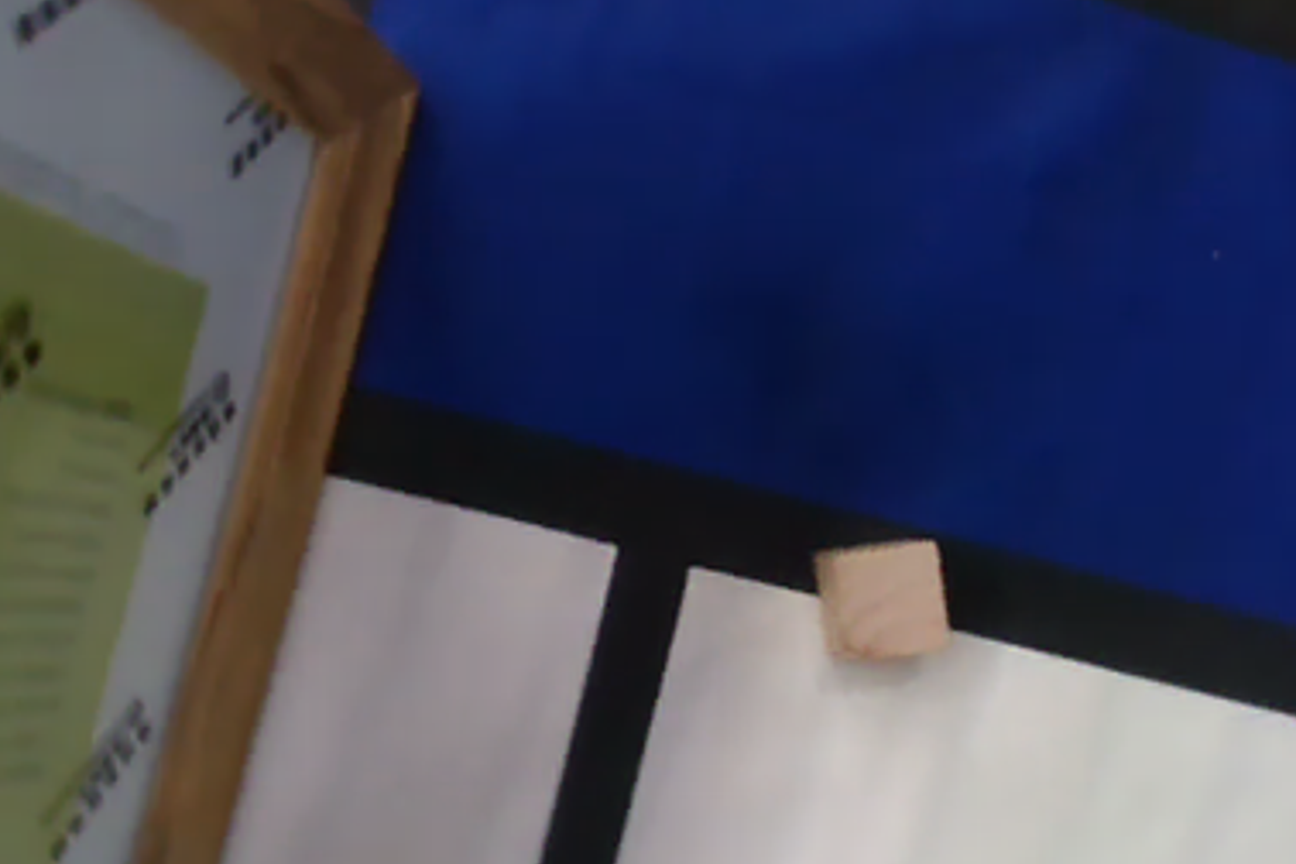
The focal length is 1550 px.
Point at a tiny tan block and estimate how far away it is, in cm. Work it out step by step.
Location: (882, 588)
Endpoints: (825, 609), (941, 595)
Apparent span = sqrt((941 - 825)^2 + (609 - 595)^2) = 117 px
True span: about 3.1 cm
Depth = focal length * true span / apparent span = 1550 * 3.1 / 117 = 41.1 cm
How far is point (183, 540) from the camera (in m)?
0.372
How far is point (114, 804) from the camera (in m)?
0.369
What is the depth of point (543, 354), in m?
0.426
